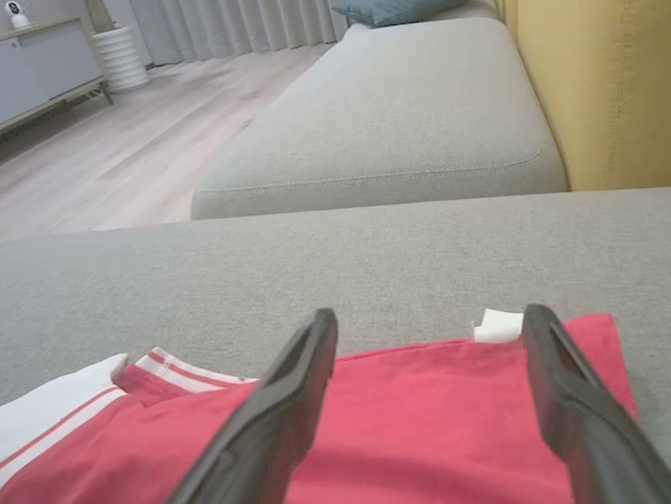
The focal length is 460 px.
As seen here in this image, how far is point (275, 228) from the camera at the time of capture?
0.485 meters

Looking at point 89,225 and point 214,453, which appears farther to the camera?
point 89,225

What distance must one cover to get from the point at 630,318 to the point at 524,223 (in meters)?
0.142

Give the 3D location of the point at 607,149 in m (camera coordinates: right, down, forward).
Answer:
(0.320, -0.124, 0.506)

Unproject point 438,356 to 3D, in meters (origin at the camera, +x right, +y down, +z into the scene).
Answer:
(0.056, 0.057, 0.243)

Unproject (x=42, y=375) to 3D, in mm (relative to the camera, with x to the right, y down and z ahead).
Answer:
(-204, 88, 358)

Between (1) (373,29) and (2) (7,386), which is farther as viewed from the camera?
(1) (373,29)

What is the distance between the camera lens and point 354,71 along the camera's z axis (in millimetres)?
1043

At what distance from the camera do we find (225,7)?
12.386 feet

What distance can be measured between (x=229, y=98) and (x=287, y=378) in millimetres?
2818

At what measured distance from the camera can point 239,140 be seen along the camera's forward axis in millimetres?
830

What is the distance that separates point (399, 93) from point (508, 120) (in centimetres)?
23.2

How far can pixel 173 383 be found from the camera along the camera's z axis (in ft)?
0.963

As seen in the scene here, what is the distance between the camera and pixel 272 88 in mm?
2731

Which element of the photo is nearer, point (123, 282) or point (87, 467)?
point (87, 467)

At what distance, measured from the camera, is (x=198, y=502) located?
65 millimetres

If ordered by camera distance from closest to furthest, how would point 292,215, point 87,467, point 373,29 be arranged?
1. point 87,467
2. point 292,215
3. point 373,29

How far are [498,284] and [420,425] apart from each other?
144 millimetres

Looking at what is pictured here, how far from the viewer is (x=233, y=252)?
1.481 ft

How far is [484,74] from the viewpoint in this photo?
34.82 inches

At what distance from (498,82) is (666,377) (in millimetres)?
738

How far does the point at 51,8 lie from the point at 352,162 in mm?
3387

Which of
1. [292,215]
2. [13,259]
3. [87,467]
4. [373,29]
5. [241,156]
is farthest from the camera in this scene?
[373,29]
